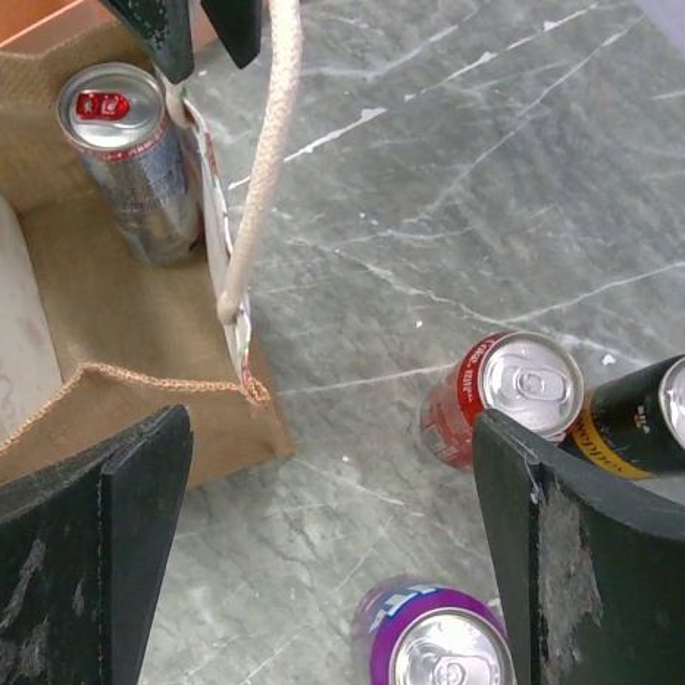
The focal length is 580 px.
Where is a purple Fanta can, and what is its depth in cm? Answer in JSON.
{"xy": [438, 662], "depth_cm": 24.3}
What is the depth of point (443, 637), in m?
0.246
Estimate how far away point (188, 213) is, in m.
0.365
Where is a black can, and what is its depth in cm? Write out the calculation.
Position in the image: (679, 421)
Edge pixels: (663, 362), (672, 473)
Size in the image = sqrt((672 - 663)^2 + (473 - 362)^2) = 111 px
Physical size ≈ 5.3 cm
Distance from the camera = focal length * physical size / size in the image = 580 * 5.3 / 111 = 27.7 cm
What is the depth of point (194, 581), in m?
0.346
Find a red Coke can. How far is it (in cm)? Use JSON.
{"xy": [512, 390], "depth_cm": 28.2}
